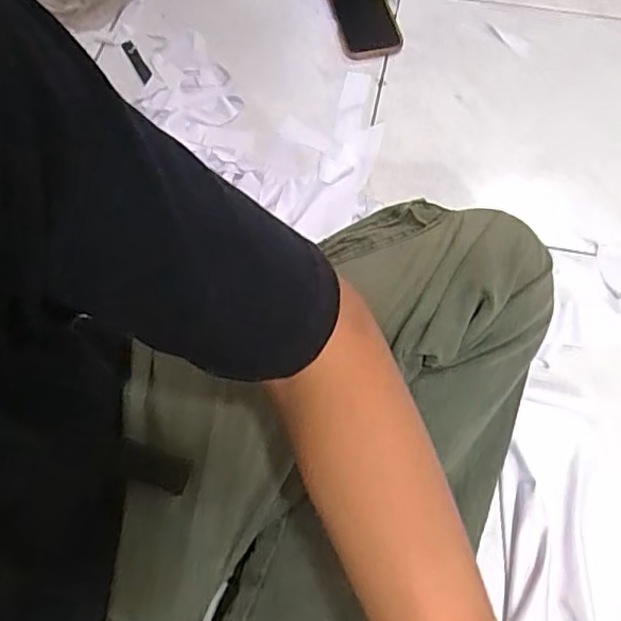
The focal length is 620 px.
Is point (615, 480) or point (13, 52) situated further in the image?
point (615, 480)

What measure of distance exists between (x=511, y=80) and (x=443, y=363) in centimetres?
51.1

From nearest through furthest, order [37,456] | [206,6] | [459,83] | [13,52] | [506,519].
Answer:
[13,52] < [37,456] < [506,519] < [459,83] < [206,6]

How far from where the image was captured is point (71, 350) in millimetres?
473

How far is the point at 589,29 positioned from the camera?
0.843 meters

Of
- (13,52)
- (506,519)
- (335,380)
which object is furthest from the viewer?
(506,519)

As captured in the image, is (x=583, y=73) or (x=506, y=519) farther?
(x=583, y=73)

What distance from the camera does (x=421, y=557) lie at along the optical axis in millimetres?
317

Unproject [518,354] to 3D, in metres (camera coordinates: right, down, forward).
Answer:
(0.162, 0.032, 0.492)

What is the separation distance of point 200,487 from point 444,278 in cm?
23.9

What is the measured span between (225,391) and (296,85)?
0.494 m

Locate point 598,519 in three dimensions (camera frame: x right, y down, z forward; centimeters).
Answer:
(26.1, 18.6, 59.0)

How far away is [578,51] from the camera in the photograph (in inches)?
32.62

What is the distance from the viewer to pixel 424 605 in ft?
1.024

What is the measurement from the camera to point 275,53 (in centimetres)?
85.6

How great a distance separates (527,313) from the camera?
48.6 cm

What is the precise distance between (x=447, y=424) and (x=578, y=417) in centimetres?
21.5

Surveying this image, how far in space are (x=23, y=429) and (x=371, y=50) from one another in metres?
0.666

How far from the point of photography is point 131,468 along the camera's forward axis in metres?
0.479

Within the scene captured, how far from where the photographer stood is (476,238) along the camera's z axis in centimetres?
48.2

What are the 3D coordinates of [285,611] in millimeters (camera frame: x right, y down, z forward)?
(-19, 221, 494)

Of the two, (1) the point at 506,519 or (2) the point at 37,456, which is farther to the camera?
(1) the point at 506,519

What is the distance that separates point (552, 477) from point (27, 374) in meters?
0.466
